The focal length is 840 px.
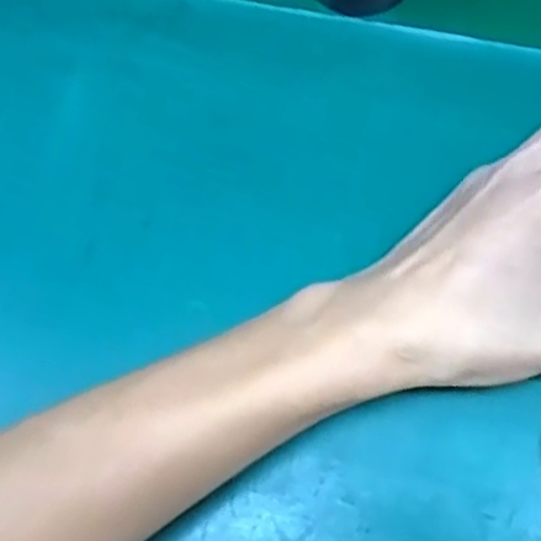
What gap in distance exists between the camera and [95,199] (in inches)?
15.36

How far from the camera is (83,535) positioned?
29.3 centimetres

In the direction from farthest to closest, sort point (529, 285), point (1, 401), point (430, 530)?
point (1, 401) > point (430, 530) > point (529, 285)

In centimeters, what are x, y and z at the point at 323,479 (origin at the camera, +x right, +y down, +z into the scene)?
(2.1, 8.3, 33.1)

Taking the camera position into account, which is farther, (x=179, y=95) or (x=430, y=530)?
(x=179, y=95)

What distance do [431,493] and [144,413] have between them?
0.12 m

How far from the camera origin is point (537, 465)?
1.050 feet

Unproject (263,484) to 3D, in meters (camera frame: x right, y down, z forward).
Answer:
(-0.002, 0.085, 0.336)

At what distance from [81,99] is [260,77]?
8.5cm

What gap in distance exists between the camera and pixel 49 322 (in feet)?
1.24

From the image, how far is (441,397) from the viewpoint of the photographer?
33.0 cm

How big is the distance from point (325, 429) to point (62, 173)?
0.17 m

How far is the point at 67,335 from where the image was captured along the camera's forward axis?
1.236ft

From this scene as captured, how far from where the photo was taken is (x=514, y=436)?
324 mm

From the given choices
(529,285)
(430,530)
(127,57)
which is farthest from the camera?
(127,57)

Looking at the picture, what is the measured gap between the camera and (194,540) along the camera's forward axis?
13.03 inches

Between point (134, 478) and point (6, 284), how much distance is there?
132 mm

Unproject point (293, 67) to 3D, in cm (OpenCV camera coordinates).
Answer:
(1.2, -9.8, 40.3)

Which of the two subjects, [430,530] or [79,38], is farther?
[79,38]

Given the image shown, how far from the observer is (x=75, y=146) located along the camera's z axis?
0.40 m

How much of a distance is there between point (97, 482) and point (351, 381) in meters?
0.09

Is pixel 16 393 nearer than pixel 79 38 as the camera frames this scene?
Yes

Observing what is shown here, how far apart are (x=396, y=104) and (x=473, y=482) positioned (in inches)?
7.11
